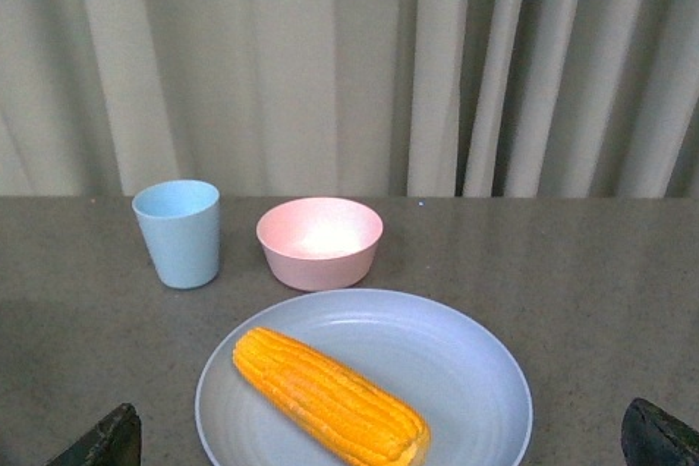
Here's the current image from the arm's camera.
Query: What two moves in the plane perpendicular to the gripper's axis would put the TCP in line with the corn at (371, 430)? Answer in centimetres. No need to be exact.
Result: Move 2 centimetres to the right and 18 centimetres down.
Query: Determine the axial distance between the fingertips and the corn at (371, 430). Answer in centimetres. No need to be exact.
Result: Still 18 centimetres.
